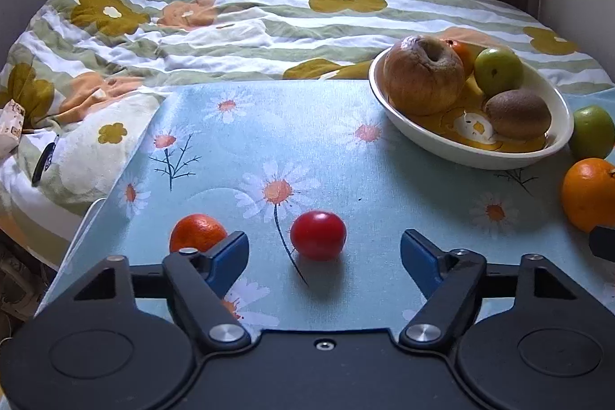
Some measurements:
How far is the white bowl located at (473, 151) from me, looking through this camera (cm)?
21.5 centimetres
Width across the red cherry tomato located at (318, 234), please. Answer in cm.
3.4 centimetres
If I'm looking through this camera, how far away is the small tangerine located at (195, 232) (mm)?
184 millimetres
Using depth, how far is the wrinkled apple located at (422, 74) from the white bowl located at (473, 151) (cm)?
7.4 centimetres
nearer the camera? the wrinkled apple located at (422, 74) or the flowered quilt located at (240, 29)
The wrinkled apple
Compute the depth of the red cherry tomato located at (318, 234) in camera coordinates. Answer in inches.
7.6 inches
